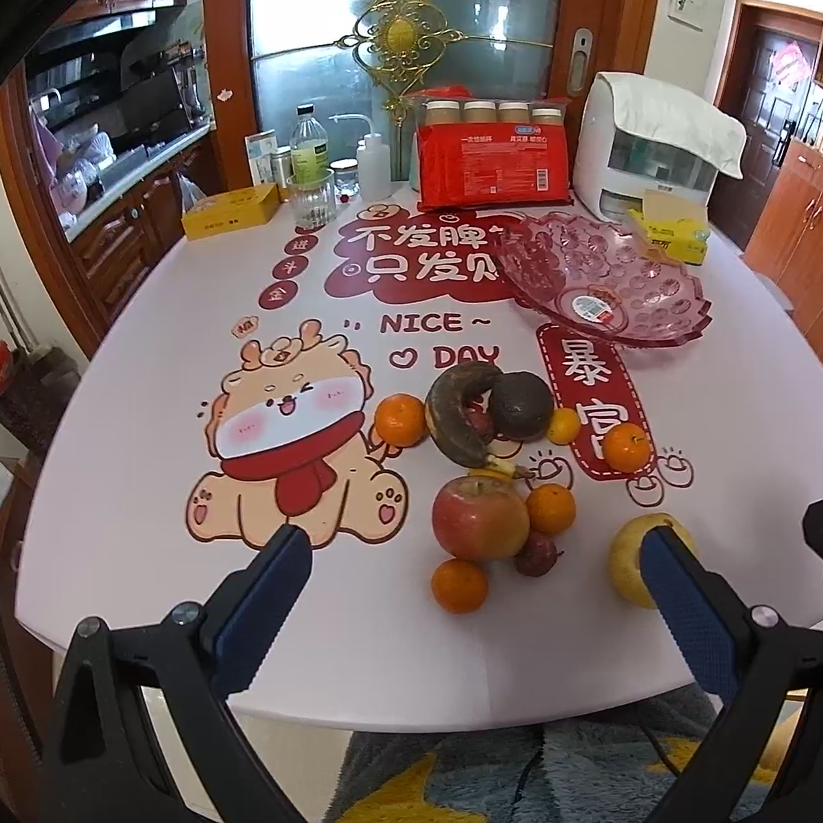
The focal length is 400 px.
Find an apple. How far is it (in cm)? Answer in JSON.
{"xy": [478, 515], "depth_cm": 25.1}
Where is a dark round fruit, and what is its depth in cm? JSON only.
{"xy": [522, 400], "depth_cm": 32.4}
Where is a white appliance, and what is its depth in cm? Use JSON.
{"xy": [649, 135], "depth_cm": 48.5}
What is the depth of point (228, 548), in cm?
27.7
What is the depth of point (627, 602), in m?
0.28
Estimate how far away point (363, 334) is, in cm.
43.3
